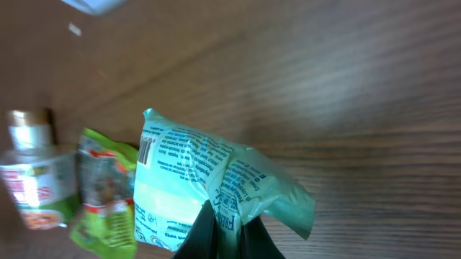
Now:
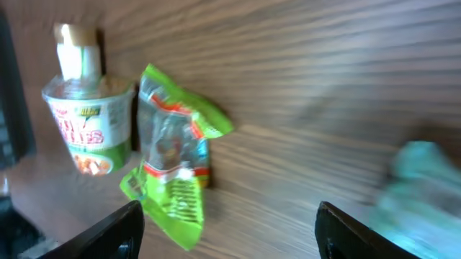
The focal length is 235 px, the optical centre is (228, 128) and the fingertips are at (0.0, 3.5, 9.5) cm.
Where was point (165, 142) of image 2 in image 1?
[101, 182]
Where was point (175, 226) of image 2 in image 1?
[115, 254]
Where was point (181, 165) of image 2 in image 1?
[115, 200]
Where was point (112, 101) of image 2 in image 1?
[57, 160]
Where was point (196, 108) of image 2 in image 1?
[119, 151]
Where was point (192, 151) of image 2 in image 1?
[124, 186]
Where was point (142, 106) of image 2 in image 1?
[82, 159]
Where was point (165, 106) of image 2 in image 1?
[97, 154]
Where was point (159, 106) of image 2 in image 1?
[93, 156]
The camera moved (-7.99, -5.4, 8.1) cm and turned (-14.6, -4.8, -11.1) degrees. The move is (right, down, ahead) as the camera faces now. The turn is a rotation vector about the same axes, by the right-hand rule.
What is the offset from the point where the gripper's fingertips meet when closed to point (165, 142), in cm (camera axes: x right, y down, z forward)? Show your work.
Same point in image 1: (101, 182)
Lens distortion: small
Corrected for the turn = (101, 182) rotated by (14.6, 4.8, 11.1) degrees = (125, 98)
Parallax in y = 98 - 142 = -44 px
Pixels from centre = 98 - 128 = -30 px
Depth = (focal length * move down - pixels from centre * move ahead) / parallax = (235 * (-5.4) - (-30) * 8.1) / (-44) = (-1269 - (-243)) / (-44) = -1026 / (-44) = 23.3 cm
Right of the camera = (x - centre x) * depth / focal length = (165 - 228) * 23.3 / 235 = -6.2 cm
Down from the camera = (y - centre y) * depth / focal length = (142 - 128) * 23.3 / 235 = 1.4 cm
From the fingertips = (right, down, depth) - fingertips = (-6.2, 1.4, 23.3) - (0.0, 3.5, 9.5) = (-6.2, -2.1, 13.8) cm
Between the fingers? no
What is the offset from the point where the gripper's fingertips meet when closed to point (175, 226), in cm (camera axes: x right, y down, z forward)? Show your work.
Same point in image 1: (115, 254)
Lens distortion: small
Corrected for the turn = (115, 254) rotated by (14.6, 4.8, 11.1) degrees = (132, 163)
Parallax in y = 163 - 226 = -63 px
Pixels from centre = 163 - 128 = 35 px
Depth = (focal length * move down - pixels from centre * move ahead) / parallax = (235 * (-5.4) - 35 * 8.1) / (-63) = (-1269 - 283.5) / (-63) = -1552.5 / (-63) = 24.6 cm
Right of the camera: about -5.6 cm
Down from the camera: about 10.4 cm
From the fingertips = (right, down, depth) - fingertips = (-5.6, 10.4, 24.6) - (0.0, 3.5, 9.5) = (-5.6, 6.9, 15.1) cm
Between the fingers? no
